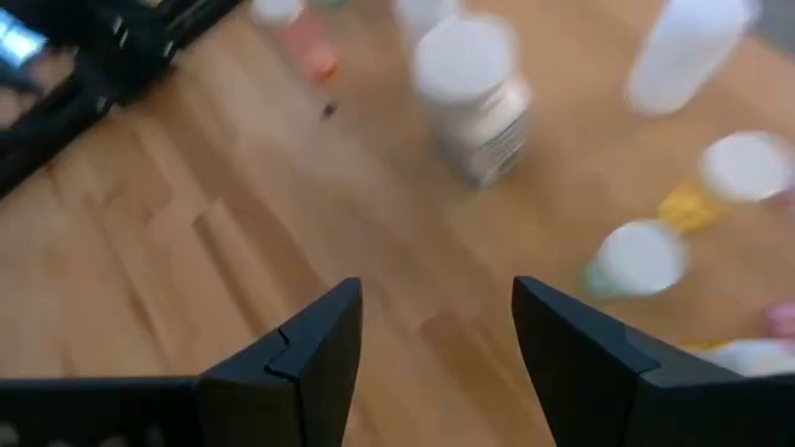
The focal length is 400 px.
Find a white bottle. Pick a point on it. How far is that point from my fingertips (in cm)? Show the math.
Where the fingertips would meet: pixel (444, 292), depth ≈ 10.9 cm
White bottle: pixel (699, 30), depth ≈ 16.4 cm
Ahead = object depth − fingertip depth = 16.4 − 10.9 = 5.5 cm
Right of the fingertips ≈ 11.1 cm
Down from the fingertips ≈ -9.8 cm
Straight-line distance = √(ahead² + right² + down²) = √(5.5² + 11.1² + (-9.8)²) = 15.8 cm
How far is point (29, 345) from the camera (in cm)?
44.8
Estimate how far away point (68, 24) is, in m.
0.453
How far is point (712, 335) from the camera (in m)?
0.186
